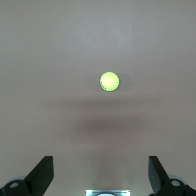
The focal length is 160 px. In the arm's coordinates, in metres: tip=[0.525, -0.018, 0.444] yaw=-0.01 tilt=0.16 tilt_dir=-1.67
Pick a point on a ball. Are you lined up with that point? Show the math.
Ball: at (109, 81)
Going straight down, the gripper lands at: (110, 87)
Gap right in the image: about -0.002 m
Gap up in the image: about 0.022 m
Image right, in the arm's axes = (cos(yaw), sin(yaw)) = (cos(-0.01), sin(-0.01)) = (1.000, -0.010)
Image up, in the arm's axes = (-sin(yaw), cos(yaw)) = (0.010, 1.000)
Move = gap right * image right + gap up * image up = -0.002 * (1.000, -0.010) + 0.022 * (0.010, 1.000) = (-0.002, 0.022) m
Target = tip + move = (0.525, -0.018) + (-0.002, 0.022) = (0.523, 0.004) m
Distance to move = sqrt((-0.002)^2 + 0.022^2) = 0.022 m
Lined up (within 0.02 m)? 0.022 >= 0.02, so no
